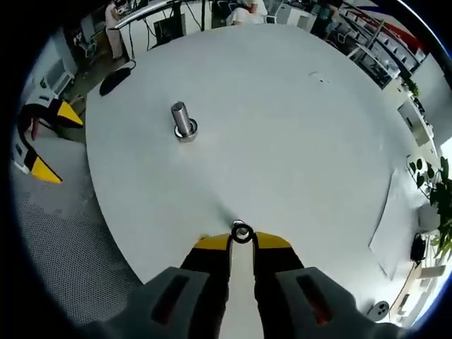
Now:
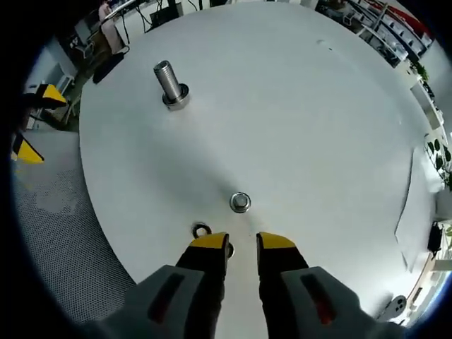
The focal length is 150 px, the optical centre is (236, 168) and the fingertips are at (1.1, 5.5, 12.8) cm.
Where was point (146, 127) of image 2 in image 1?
[157, 154]
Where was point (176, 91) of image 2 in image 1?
[187, 127]
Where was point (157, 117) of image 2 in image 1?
[167, 145]
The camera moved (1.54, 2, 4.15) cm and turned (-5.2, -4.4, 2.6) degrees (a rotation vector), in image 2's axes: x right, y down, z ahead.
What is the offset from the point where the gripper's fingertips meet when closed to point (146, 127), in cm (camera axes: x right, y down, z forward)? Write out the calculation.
Same point in image 1: (157, 154)
Lens distortion: too large to triangulate
Estimated depth ~ 16.9 cm
Right of the camera ~ -12.1 cm
Down from the camera ~ -5.5 cm
From the fingertips = (right, down, depth) - fingertips = (-12.1, -5.5, 16.9) - (1.1, 5.5, 12.8) = (-13.2, -11.0, 4.1) cm
Is that point where the fingertips would close? no
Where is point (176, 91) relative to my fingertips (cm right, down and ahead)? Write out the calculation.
Same point in image 1: (187, 127)
Lens distortion: too large to triangulate
Estimated depth ~ 15.1 cm
Right of the camera ~ -7.1 cm
Down from the camera ~ -9.2 cm
From the fingertips = (right, down, depth) - fingertips = (-7.1, -9.2, 15.1) - (1.1, 5.5, 12.8) = (-8.2, -14.7, 2.3) cm
Is that point where the fingertips would close? no
